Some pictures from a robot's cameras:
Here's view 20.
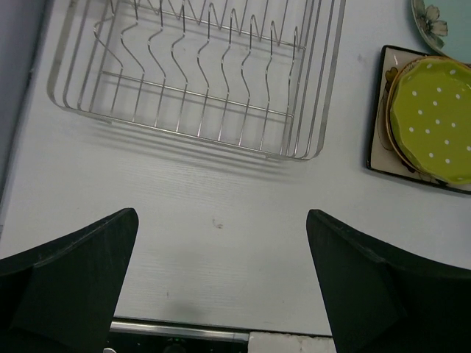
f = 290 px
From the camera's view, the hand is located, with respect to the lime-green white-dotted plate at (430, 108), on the left.
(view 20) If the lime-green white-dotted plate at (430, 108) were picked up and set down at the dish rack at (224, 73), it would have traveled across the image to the left.
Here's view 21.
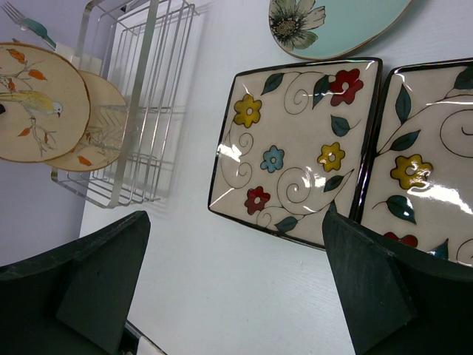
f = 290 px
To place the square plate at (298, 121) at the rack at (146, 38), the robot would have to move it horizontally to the left in the image.
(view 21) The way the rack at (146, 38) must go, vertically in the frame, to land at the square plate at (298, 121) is down.
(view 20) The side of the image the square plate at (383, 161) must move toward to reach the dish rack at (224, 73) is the left.
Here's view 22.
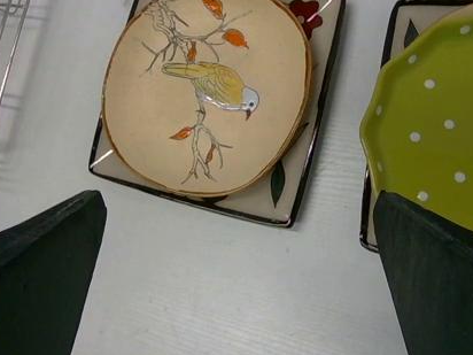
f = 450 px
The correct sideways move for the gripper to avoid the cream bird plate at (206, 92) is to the right.
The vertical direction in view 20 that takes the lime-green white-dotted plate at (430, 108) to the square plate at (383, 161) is down.
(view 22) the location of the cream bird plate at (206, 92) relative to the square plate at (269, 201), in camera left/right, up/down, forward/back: 5.5 centimeters left, 9.5 centimeters up and 3.0 centimeters forward
